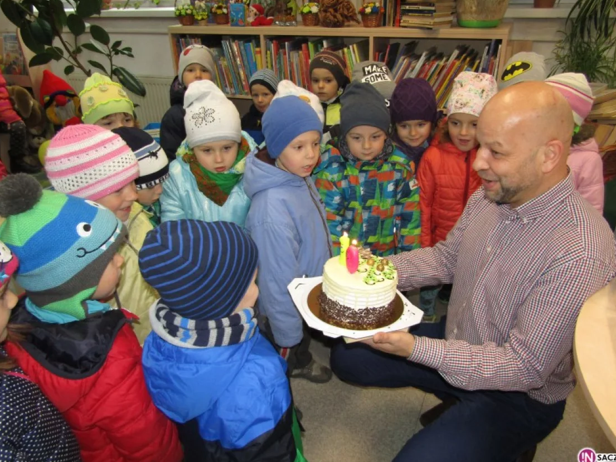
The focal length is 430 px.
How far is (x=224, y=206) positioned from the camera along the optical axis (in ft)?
7.48

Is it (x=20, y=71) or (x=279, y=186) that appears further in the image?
(x=20, y=71)

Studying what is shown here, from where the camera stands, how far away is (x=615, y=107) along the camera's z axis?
2.76 m

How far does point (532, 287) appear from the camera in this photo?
143 centimetres

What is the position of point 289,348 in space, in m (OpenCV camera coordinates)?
(-0.10, 0.64, 2.36)

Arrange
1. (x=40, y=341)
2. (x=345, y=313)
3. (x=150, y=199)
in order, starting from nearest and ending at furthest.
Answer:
(x=40, y=341) → (x=345, y=313) → (x=150, y=199)

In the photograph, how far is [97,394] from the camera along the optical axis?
1.26m

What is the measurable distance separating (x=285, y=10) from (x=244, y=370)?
3.42m

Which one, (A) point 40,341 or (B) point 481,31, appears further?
(B) point 481,31

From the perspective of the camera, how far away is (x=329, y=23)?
137 inches

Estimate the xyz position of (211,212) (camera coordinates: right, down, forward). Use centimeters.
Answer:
(-51, -10, 227)

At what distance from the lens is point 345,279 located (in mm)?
1494

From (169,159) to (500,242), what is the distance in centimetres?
241

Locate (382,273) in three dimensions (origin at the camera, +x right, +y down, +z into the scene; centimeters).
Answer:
(27, 15, 154)

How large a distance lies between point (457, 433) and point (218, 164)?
1616 millimetres

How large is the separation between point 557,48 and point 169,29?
347cm

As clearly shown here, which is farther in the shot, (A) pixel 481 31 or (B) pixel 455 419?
(A) pixel 481 31

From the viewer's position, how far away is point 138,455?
1.36 metres

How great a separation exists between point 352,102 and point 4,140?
4286 mm

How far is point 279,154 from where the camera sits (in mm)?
1985

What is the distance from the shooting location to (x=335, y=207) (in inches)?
95.2

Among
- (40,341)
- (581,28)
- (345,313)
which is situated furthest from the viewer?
(581,28)

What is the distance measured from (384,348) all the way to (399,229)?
115 cm
